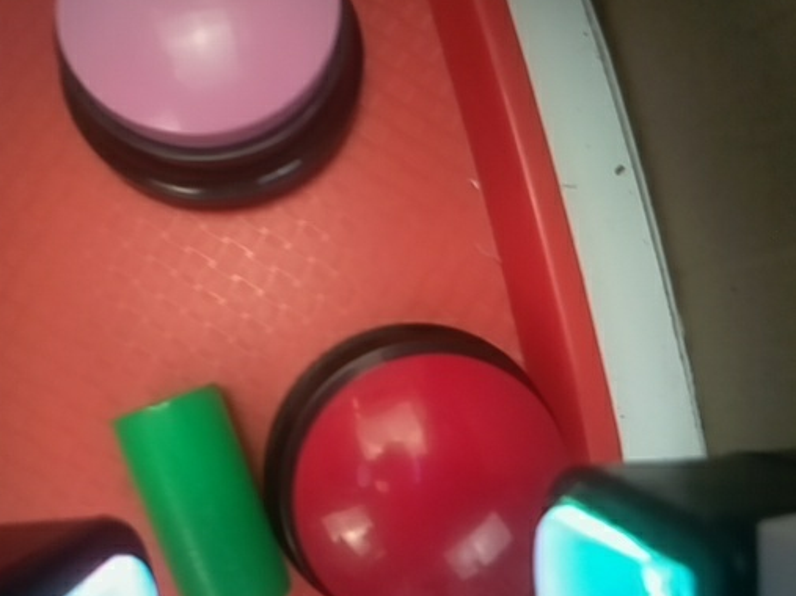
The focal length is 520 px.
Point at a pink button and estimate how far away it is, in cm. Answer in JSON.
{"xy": [195, 61], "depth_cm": 12.4}
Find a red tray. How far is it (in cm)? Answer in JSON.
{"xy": [52, 300], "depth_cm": 15.2}
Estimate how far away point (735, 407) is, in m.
0.16
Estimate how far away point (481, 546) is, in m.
0.12
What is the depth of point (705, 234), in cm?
15.2
